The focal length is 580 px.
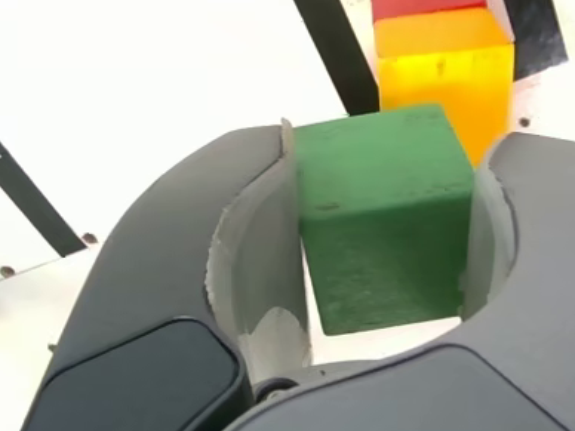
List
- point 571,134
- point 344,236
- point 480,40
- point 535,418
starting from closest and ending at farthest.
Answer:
point 535,418, point 344,236, point 480,40, point 571,134

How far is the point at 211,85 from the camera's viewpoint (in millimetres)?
267

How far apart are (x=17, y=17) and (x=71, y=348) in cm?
23.4

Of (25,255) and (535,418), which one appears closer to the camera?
(535,418)

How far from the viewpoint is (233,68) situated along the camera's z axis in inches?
10.30

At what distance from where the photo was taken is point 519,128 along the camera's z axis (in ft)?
0.864

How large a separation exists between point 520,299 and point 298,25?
0.666ft

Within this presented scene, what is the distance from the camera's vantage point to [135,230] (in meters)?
0.090

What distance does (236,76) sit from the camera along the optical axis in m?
0.263

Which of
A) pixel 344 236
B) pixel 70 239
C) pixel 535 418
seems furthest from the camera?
pixel 70 239

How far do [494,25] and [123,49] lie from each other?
0.163 meters

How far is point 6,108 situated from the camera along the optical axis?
28.7 centimetres

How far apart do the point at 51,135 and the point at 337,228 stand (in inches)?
8.94

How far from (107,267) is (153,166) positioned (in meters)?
0.219

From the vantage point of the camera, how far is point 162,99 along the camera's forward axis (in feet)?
0.901

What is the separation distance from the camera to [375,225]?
11.0cm

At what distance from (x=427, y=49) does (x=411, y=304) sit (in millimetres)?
89

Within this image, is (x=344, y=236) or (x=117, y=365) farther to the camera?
(x=344, y=236)

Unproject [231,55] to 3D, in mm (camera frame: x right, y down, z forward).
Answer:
(-25, -72, 258)

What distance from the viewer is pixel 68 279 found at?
0.350 metres

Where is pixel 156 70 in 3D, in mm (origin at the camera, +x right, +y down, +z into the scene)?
(-61, -67, 266)

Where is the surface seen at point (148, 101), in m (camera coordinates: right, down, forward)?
(-0.066, -0.055, 0.276)

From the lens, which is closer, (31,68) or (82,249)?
(31,68)
